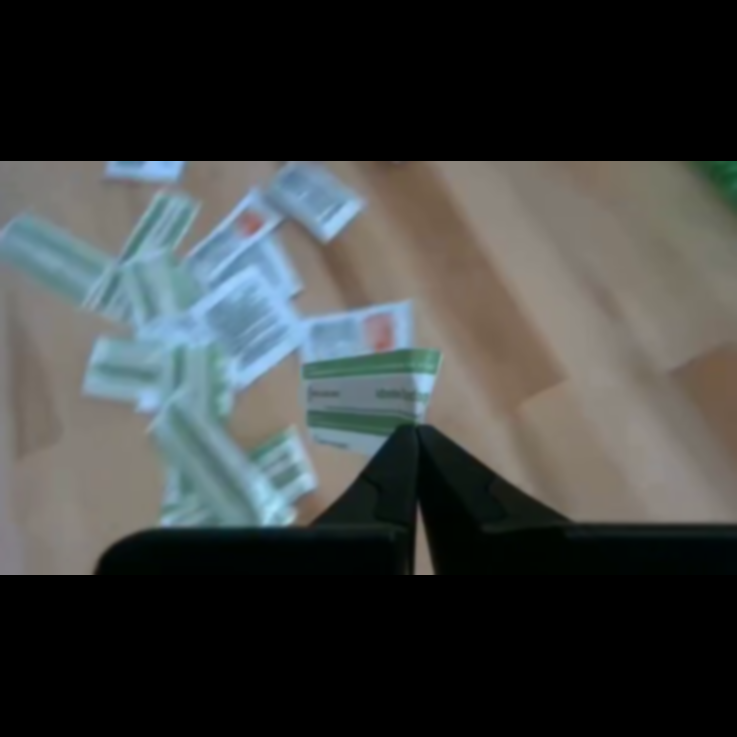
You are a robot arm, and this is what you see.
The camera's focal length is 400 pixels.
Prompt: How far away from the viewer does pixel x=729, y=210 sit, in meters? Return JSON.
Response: {"value_m": 0.204}

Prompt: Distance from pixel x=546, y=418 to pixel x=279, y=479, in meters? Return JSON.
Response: {"value_m": 0.142}

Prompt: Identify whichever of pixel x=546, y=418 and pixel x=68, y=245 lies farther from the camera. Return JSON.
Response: {"value": "pixel x=68, y=245"}

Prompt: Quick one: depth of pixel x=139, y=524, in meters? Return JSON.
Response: {"value_m": 0.217}

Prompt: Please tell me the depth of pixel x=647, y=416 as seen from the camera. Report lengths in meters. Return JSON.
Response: {"value_m": 0.188}

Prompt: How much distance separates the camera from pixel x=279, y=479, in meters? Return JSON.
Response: {"value_m": 0.209}

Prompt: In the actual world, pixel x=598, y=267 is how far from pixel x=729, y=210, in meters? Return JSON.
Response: {"value_m": 0.075}

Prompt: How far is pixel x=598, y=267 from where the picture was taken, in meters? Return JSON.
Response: {"value_m": 0.209}

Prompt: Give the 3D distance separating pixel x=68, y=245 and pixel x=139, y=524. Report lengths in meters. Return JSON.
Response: {"value_m": 0.191}

